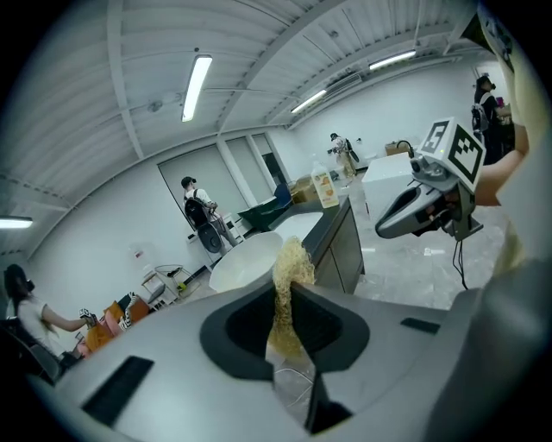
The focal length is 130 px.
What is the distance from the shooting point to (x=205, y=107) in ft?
6.29

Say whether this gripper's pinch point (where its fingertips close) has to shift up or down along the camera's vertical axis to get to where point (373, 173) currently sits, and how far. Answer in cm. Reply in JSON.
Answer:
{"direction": "up", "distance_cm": 68.3}

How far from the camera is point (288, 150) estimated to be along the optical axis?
4.51 m

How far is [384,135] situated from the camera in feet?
9.21

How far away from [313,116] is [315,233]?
5131 mm

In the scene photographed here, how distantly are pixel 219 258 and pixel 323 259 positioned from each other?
2.48 meters

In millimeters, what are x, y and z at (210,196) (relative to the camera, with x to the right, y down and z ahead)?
(-1683, -587, 3017)

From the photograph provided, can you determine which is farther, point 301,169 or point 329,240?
point 301,169

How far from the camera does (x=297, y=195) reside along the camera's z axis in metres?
3.10

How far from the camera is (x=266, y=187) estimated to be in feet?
13.32

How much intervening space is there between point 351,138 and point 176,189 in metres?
5.22

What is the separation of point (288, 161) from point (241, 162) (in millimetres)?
1765

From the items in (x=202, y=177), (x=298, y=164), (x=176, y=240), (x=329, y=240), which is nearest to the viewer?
(x=329, y=240)

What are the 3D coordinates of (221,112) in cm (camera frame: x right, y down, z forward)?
(-131.6, -247.4, 236.3)

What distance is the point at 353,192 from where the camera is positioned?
108.38 inches

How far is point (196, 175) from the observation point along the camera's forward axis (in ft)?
9.22

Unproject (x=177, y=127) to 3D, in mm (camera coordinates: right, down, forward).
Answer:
(-2094, -1921, 1955)

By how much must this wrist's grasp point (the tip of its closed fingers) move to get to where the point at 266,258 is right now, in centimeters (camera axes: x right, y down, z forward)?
(-5.8, 11.8, 45.2)

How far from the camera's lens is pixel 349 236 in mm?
752

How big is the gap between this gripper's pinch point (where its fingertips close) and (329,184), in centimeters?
66.3

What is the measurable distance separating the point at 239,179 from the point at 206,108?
73.90 inches

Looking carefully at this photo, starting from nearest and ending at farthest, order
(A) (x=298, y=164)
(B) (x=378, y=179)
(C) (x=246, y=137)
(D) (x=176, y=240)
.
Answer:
(B) (x=378, y=179) → (D) (x=176, y=240) → (C) (x=246, y=137) → (A) (x=298, y=164)

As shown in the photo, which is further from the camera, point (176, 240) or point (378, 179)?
point (176, 240)

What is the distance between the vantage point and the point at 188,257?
249.0 cm

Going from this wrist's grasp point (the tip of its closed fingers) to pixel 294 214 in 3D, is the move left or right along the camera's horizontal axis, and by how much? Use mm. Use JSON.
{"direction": "right", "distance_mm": 109}

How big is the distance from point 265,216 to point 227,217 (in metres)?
0.88

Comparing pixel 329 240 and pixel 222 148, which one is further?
pixel 222 148
